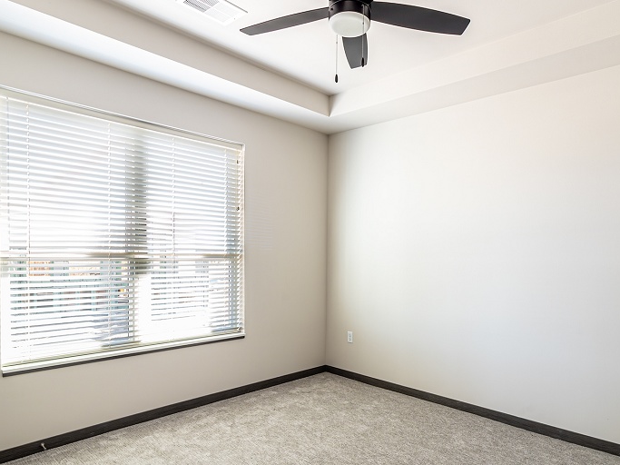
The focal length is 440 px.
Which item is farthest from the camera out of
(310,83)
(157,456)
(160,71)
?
(310,83)

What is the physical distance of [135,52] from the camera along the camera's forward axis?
2994mm

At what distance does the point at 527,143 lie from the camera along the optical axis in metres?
3.25

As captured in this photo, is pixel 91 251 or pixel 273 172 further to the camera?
pixel 273 172

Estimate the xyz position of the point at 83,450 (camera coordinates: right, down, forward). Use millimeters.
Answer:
(-1445, 1406, 2868)

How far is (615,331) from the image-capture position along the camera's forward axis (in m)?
2.74

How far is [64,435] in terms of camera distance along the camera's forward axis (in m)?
2.95

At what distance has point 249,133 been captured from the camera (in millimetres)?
4134

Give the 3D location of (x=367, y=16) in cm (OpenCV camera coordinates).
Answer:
(28, -102, 213)

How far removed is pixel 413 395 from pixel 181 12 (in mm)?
3478

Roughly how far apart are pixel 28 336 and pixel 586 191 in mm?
3818

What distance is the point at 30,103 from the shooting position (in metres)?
2.97

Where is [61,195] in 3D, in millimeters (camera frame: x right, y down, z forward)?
(-1629, -233, 3061)

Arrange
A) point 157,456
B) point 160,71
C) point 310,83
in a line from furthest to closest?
point 310,83, point 160,71, point 157,456

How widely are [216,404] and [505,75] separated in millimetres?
3418

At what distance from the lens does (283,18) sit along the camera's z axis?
2267 mm

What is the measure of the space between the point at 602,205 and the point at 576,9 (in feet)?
4.06

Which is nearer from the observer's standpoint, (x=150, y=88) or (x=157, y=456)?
(x=157, y=456)

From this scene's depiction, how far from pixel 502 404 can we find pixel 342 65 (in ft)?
9.64

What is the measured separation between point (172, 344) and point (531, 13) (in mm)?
3425

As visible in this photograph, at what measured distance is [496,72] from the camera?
9.86 feet

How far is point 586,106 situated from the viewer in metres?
2.95
